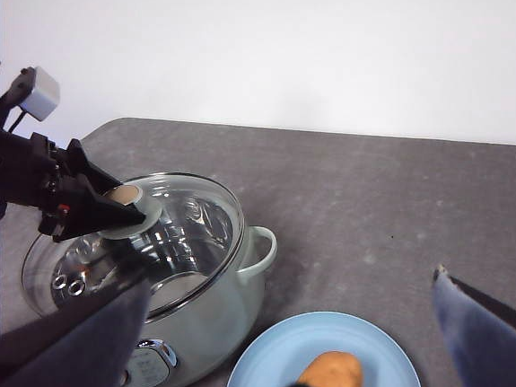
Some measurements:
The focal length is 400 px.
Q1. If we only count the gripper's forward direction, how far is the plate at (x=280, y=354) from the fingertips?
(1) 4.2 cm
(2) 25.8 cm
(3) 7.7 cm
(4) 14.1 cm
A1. 2

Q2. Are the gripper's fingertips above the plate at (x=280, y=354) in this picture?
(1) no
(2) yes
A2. 2

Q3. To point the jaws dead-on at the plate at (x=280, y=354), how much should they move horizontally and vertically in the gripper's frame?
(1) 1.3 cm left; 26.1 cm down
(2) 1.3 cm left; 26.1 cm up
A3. 1

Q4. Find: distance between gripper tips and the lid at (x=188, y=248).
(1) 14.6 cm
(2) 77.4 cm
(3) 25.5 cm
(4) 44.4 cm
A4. 4

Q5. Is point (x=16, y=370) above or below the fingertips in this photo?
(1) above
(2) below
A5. 2

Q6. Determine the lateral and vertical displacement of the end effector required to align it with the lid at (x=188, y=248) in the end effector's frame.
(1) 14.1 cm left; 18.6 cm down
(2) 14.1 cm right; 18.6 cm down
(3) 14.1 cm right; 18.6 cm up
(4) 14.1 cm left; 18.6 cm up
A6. 1

